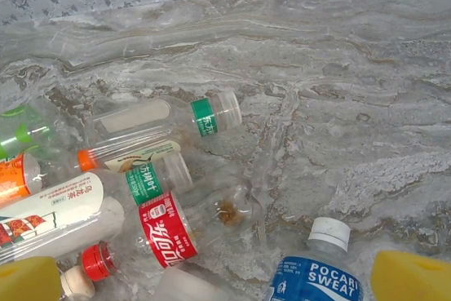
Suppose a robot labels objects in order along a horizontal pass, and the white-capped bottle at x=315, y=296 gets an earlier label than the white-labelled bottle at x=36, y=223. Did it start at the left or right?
Right

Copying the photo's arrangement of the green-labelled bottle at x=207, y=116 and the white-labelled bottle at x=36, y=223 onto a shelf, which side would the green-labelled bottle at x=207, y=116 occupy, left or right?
Right

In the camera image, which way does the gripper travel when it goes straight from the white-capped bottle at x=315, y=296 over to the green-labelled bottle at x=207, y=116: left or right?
Left

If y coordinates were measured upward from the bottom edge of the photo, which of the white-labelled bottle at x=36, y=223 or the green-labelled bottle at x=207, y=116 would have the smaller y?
The white-labelled bottle

